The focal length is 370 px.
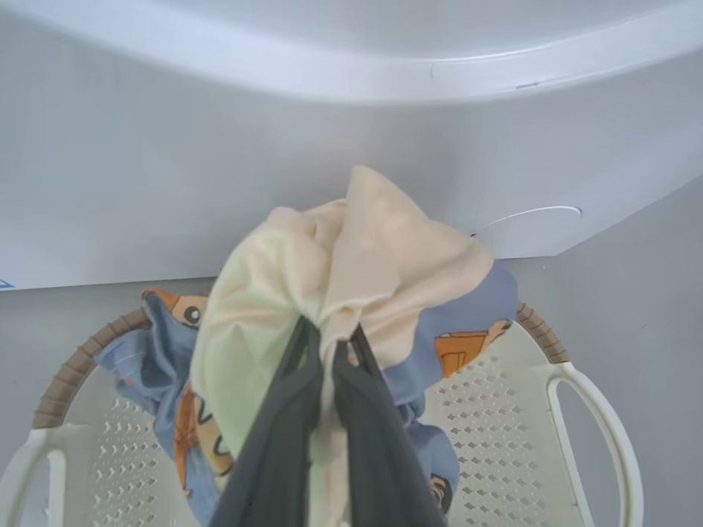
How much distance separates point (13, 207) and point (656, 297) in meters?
0.631

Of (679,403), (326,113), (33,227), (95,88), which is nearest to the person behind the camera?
(95,88)

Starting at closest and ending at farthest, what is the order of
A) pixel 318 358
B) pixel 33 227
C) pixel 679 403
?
pixel 318 358 < pixel 33 227 < pixel 679 403

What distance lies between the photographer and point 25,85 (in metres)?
0.114

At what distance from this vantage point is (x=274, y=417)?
0.065 m

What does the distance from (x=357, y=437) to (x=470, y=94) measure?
0.153 metres

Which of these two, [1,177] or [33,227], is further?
[33,227]

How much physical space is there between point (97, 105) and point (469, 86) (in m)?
0.152

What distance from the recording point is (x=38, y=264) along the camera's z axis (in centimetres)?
24.8

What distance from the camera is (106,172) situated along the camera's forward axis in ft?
0.547

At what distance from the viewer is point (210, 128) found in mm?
153

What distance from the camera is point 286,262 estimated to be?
0.303 ft

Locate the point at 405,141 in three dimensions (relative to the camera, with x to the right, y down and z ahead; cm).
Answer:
(2.8, -6.2, 18.5)

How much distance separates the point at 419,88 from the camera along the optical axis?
15.7 centimetres

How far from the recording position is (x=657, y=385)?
413mm

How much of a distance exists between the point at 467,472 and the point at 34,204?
1.145 feet

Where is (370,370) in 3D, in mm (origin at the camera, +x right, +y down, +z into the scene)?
(4, 23, 77)

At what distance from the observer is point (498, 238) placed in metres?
0.363

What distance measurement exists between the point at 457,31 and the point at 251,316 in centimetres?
14.2

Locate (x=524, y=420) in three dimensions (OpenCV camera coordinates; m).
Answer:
(0.116, 0.106, 0.250)

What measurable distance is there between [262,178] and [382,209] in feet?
0.352

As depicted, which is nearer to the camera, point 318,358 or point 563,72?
point 318,358
